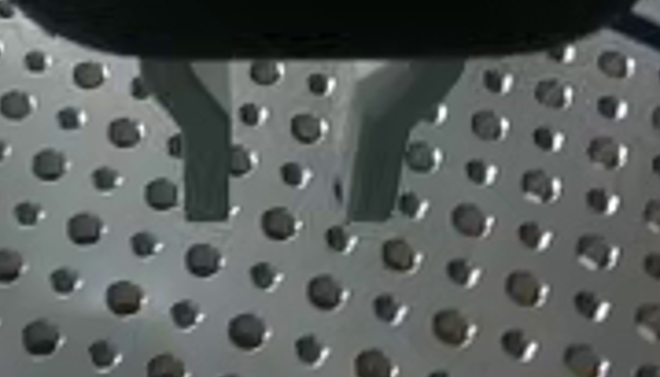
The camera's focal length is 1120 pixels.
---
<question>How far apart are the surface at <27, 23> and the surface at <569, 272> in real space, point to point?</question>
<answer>Approximately 147 mm</answer>
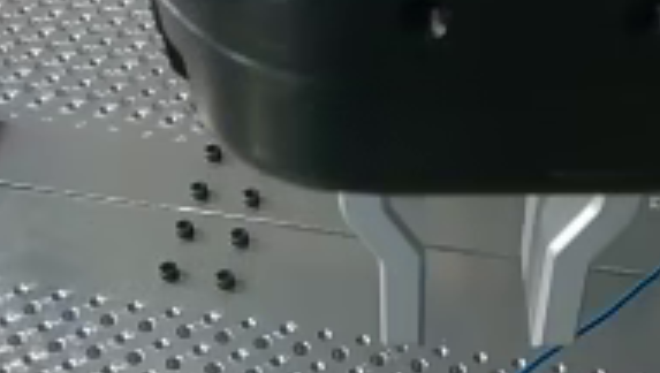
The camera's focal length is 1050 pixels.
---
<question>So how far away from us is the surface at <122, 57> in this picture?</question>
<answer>Approximately 682 mm</answer>
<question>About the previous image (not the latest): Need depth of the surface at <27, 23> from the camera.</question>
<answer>Approximately 283 mm</answer>
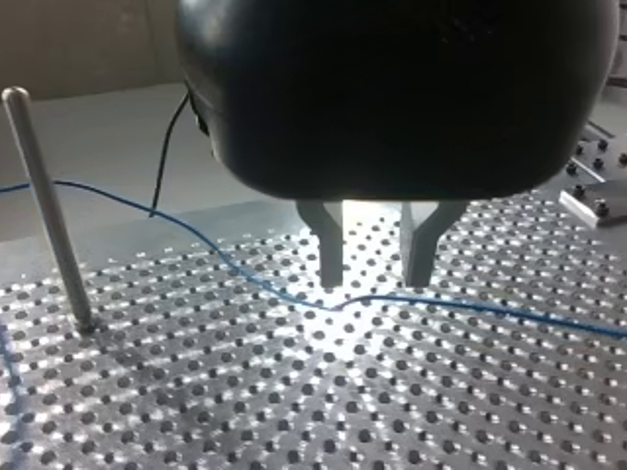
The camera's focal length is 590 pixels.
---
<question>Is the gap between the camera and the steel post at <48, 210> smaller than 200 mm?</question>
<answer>No</answer>
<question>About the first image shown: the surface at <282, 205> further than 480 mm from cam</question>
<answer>No</answer>
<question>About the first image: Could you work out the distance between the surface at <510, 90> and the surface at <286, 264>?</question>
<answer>Approximately 77 mm</answer>
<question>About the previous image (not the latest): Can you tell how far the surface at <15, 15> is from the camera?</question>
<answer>Approximately 709 mm</answer>
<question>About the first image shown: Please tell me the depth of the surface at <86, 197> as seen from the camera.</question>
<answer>Approximately 257 mm</answer>
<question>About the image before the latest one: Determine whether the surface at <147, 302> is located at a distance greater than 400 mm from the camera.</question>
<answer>Yes</answer>
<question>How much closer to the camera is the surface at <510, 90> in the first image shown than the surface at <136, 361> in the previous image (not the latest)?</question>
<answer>235 mm</answer>
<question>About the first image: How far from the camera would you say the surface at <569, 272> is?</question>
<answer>Approximately 262 mm</answer>
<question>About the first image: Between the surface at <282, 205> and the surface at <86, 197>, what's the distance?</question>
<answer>Approximately 46 mm</answer>
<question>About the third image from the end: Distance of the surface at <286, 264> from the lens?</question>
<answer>Approximately 254 mm</answer>
